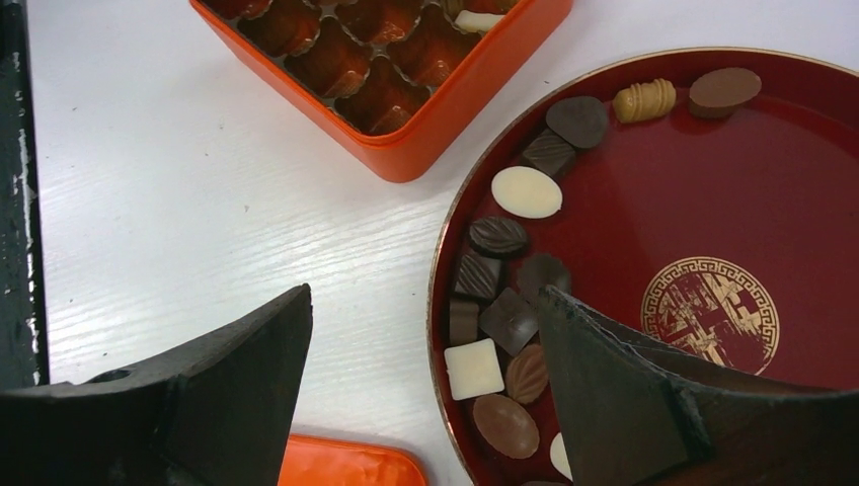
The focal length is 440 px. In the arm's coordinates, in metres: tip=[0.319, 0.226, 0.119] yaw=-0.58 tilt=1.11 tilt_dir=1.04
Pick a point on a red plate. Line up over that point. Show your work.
Red plate: at (708, 217)
Where the gripper would land: (441, 311)
Error right in the image ≈ 0.152 m
Error up in the image ≈ 0.053 m
Image right, in the arm's axes = (cos(yaw), sin(yaw)) = (cos(-0.58), sin(-0.58)) = (0.836, -0.548)
Image up, in the arm's axes = (-sin(yaw), cos(yaw)) = (0.548, 0.836)
Move = error right × image right + error up × image up = 0.152 × (0.836, -0.548) + 0.053 × (0.548, 0.836) = (0.156, -0.039) m
New position = tip + move = (0.319, 0.226) + (0.156, -0.039) = (0.475, 0.187) m
Distance to move = √(0.156² + (-0.039)²) = 0.161 m
Lined up to begin with (within 0.02 m)? 0.161 ≥ 0.02, so no
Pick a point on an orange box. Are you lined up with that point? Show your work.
Orange box: at (392, 81)
Where the gripper would land: (441, 311)
Error right in the image ≈ -0.026 m
Error up in the image ≈ 0.133 m
Image right, in the arm's axes = (cos(yaw), sin(yaw)) = (cos(-0.58), sin(-0.58)) = (0.836, -0.548)
Image up, in the arm's axes = (-sin(yaw), cos(yaw)) = (0.548, 0.836)
Move = error right × image right + error up × image up = -0.026 × (0.836, -0.548) + 0.133 × (0.548, 0.836) = (0.051, 0.125) m
New position = tip + move = (0.319, 0.226) + (0.051, 0.125) = (0.370, 0.351) m
Distance to move = √(0.051² + 0.125²) = 0.135 m
Lined up (within 0.02 m)? 0.135 ≥ 0.02, so no
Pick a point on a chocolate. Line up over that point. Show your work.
Chocolate: at (505, 424)
Where the gripper would land: (441, 311)
Error right in the image ≈ 0.033 m
Error up in the image ≈ -0.057 m
Image right, in the arm's axes = (cos(yaw), sin(yaw)) = (cos(-0.58), sin(-0.58)) = (0.836, -0.548)
Image up, in the arm's axes = (-sin(yaw), cos(yaw)) = (0.548, 0.836)
Move = error right × image right + error up × image up = 0.033 × (0.836, -0.548) + (-0.057) × (0.548, 0.836) = (-0.004, -0.066) m
New position = tip + move = (0.319, 0.226) + (-0.004, -0.066) = (0.315, 0.160) m
Distance to move = √((-0.004)² + (-0.066)²) = 0.066 m
Lined up to begin with (within 0.02 m)? 0.066 ≥ 0.02, so no
